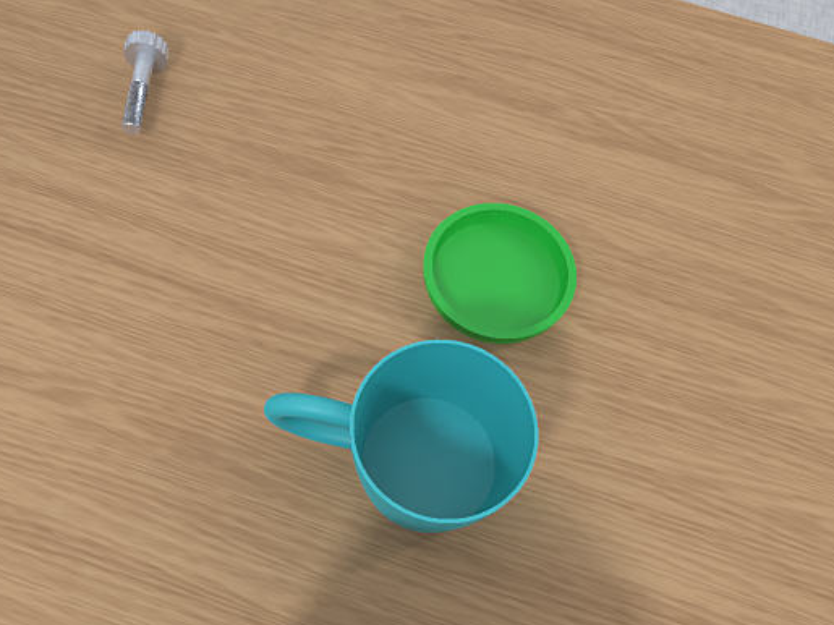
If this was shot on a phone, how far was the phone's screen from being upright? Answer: 64°
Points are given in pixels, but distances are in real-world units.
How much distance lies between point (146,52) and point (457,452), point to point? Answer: 28 cm
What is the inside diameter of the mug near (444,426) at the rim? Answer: 7 cm
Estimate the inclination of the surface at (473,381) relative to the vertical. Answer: 5°
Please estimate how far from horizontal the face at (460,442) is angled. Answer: 0°
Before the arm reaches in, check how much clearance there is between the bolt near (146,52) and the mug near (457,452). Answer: 18 cm
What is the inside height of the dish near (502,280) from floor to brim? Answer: 1 cm
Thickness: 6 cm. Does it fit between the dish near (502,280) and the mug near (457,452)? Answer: no
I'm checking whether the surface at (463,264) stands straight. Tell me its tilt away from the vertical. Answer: 90°
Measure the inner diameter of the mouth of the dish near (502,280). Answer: 7 cm
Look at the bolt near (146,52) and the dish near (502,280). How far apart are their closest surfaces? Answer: 17 cm
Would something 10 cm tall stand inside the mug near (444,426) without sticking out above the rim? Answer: no
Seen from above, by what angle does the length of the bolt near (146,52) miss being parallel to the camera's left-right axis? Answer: 90°
